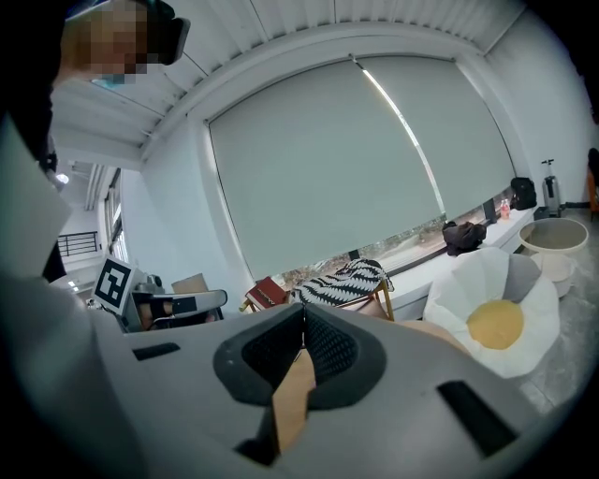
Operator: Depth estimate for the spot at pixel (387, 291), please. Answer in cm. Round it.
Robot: 58
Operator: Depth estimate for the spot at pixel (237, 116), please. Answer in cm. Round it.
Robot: 109
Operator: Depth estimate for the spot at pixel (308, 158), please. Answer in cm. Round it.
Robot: 102
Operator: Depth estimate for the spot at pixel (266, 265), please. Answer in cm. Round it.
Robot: 118
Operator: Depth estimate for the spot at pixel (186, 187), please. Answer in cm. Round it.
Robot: 106
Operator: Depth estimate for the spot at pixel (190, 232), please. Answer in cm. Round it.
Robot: 109
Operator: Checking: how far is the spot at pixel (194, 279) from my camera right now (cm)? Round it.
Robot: 112
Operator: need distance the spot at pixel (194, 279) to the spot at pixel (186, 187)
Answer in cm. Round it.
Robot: 87
